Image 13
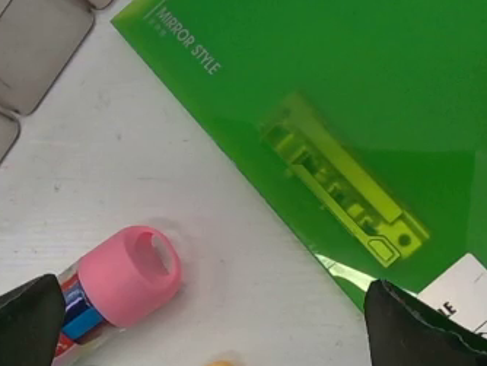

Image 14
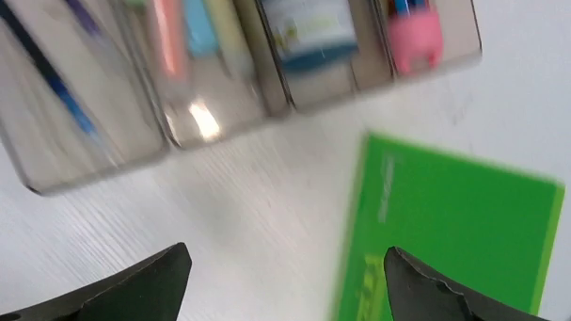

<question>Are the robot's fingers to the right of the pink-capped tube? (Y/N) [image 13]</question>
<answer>Y.</answer>
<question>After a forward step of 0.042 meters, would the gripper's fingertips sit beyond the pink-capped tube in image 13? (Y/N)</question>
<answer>N.</answer>
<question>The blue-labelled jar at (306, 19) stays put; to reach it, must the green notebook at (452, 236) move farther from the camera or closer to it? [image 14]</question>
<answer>Closer.</answer>
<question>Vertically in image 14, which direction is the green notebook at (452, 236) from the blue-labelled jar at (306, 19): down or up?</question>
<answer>Down.</answer>
